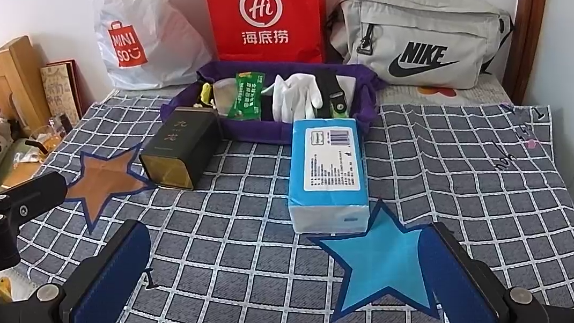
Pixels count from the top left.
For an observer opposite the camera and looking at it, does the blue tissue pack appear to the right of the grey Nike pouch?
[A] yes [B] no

[A]

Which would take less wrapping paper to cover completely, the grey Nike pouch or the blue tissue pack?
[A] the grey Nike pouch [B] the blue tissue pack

[B]

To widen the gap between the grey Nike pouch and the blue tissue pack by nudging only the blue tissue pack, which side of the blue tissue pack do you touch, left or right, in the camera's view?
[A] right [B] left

[A]

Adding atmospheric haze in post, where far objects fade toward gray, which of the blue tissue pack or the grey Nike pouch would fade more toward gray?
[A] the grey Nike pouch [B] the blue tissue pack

[A]

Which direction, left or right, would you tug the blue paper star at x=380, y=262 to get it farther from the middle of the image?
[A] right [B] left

[A]

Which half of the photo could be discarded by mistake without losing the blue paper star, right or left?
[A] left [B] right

[A]

